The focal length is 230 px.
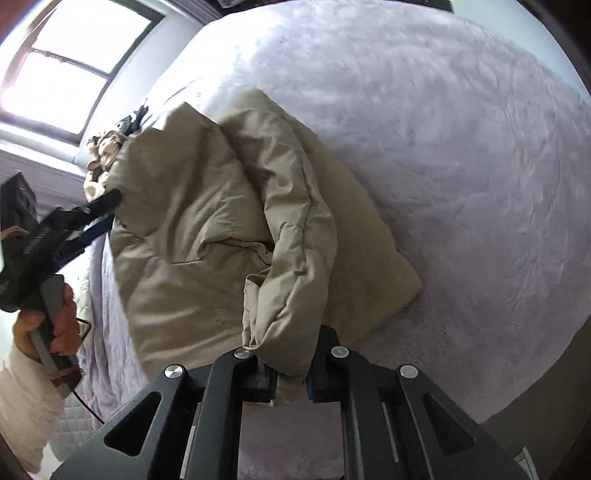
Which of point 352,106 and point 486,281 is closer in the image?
point 486,281

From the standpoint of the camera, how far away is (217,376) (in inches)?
2.38

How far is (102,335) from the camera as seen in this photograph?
665 millimetres

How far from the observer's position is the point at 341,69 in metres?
0.225

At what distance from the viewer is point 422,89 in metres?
0.157

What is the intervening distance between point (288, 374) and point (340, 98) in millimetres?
272

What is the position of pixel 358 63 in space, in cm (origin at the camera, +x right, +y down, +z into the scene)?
(8.7, -23.9, 20.8)

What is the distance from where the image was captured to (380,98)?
18.8cm

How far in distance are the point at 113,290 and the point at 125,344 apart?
28.1 centimetres

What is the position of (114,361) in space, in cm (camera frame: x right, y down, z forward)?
(-66.0, 41.3, 58.8)

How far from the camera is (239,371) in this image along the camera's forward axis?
2.65 inches

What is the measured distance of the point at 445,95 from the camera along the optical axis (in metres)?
0.142

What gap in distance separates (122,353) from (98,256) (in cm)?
50.8

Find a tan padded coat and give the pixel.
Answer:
(207, 236)

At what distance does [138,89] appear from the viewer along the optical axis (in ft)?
4.022

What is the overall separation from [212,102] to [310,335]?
21.75 inches

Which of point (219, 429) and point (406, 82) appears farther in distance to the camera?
point (406, 82)

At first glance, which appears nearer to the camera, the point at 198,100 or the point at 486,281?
the point at 486,281
